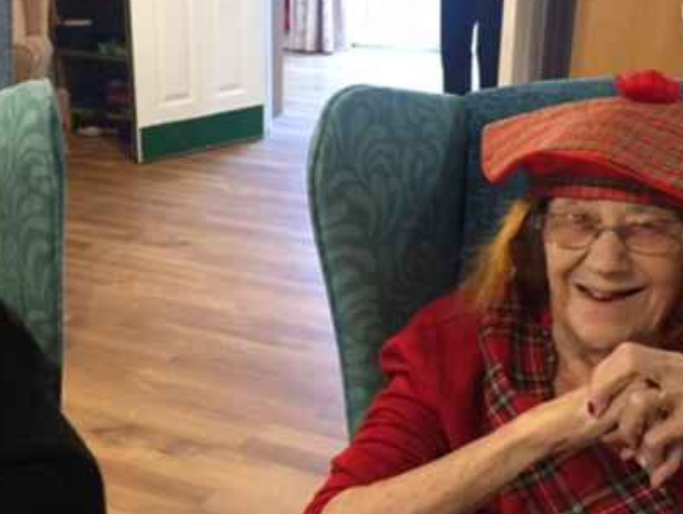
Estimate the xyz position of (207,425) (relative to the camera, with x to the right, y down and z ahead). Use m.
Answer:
(-0.31, 0.38, 2.42)

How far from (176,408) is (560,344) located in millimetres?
1501

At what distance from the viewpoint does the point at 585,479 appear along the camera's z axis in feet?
3.51

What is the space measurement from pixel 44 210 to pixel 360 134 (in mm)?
369

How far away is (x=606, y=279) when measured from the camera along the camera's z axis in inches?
42.4

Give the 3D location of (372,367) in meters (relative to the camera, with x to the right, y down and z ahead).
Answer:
(0.04, 0.13, 1.25)

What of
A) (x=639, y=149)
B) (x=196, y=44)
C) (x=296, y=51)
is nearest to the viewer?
(x=639, y=149)

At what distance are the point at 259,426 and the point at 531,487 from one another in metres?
1.40

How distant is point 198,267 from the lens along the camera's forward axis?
11.0 feet

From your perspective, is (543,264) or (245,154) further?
(245,154)

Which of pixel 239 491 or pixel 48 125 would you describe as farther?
pixel 239 491

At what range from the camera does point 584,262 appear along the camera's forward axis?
109 centimetres

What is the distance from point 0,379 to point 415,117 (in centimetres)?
56

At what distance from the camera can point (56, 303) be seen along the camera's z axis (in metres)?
1.19

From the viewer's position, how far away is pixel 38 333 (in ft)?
3.92

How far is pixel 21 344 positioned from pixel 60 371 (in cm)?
8

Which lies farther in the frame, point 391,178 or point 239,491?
point 239,491

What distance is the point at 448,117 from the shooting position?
4.22ft

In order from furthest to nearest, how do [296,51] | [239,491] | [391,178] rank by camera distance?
[296,51]
[239,491]
[391,178]

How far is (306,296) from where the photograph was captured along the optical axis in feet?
10.3

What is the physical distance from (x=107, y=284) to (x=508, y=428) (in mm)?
2364

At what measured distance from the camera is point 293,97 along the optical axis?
5740 millimetres

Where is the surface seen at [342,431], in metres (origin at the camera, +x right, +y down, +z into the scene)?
(0.00, 0.40, 2.40)
